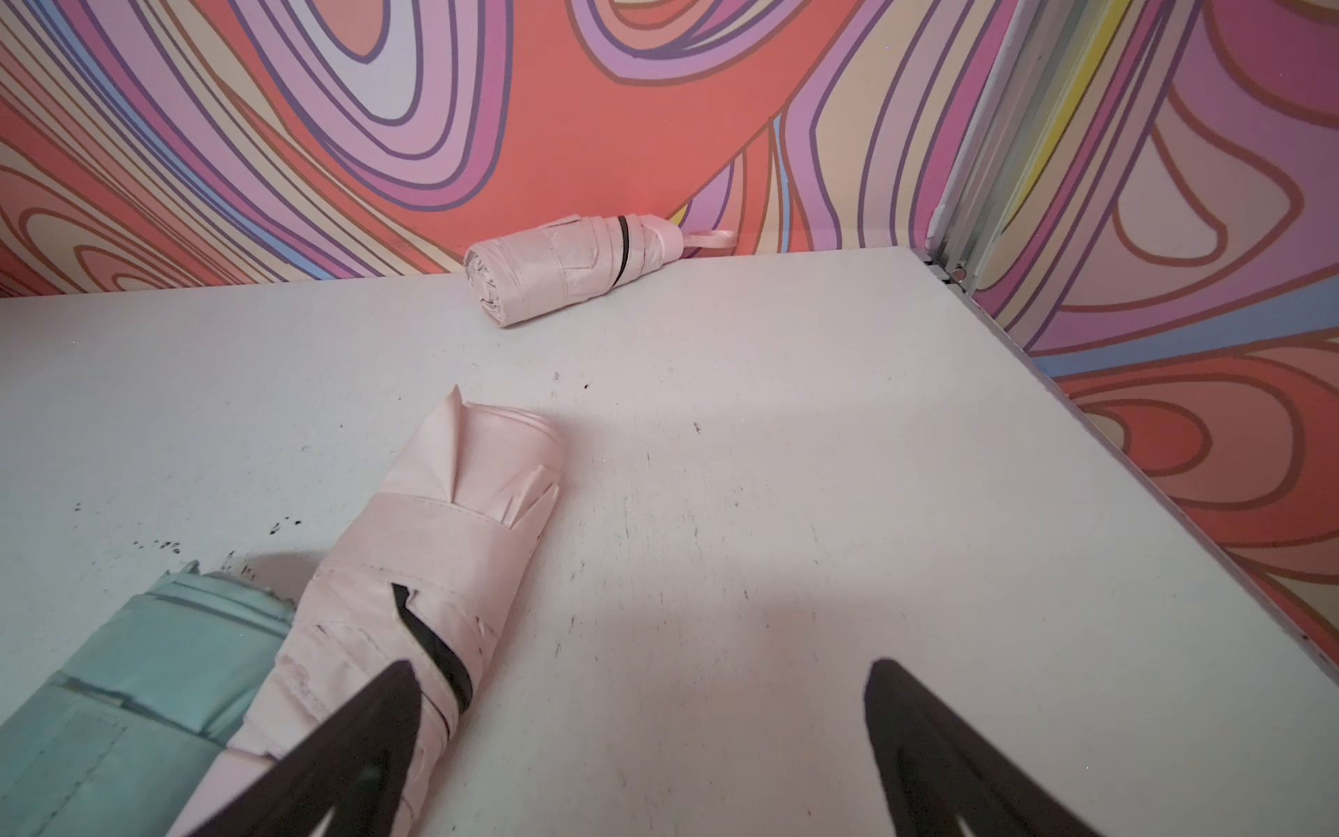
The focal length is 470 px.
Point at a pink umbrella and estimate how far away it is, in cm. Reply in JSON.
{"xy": [537, 271], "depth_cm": 30.6}
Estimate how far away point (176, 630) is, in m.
0.151
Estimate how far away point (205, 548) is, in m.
0.214
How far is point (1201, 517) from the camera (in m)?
0.239
